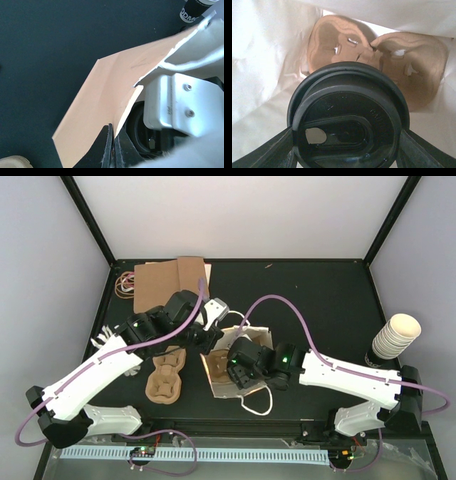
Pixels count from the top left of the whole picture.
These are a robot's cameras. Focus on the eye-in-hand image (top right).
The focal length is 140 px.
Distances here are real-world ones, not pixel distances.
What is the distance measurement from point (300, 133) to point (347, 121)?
0.030m

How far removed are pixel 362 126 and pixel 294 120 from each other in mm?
41

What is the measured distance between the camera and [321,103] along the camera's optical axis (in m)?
0.082

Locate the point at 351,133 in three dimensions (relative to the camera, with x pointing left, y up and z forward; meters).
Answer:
(-0.006, -0.031, 0.087)

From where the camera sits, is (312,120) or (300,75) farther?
(300,75)

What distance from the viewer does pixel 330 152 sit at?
8.8cm

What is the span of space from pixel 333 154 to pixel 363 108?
0.036 meters

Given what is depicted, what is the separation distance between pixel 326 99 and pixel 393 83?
0.045m

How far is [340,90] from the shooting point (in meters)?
0.077

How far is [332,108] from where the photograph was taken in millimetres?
82

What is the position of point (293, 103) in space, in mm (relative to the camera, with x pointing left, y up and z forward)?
(34, -14, 95)

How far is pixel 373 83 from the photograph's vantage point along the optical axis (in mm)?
86

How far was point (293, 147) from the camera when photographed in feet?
0.272

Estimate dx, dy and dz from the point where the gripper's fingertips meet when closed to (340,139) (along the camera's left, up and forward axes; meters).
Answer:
(0.004, -0.003, -0.006)

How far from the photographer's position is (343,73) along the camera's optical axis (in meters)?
0.088

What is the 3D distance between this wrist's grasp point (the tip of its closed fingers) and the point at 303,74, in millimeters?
209

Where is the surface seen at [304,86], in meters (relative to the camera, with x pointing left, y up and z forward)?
(0.026, -0.001, 0.093)

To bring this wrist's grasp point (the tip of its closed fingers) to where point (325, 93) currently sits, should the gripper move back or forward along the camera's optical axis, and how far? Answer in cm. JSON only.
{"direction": "back", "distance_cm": 1.8}

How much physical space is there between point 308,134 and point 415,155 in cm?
6.2

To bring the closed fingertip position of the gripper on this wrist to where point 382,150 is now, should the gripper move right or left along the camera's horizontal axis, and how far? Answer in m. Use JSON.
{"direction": "right", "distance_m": 0.022}

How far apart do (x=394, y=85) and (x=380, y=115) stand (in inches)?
0.94

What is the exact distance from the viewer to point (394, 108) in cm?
7.9

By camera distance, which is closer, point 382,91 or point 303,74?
point 382,91

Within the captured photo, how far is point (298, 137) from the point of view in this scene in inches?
3.44
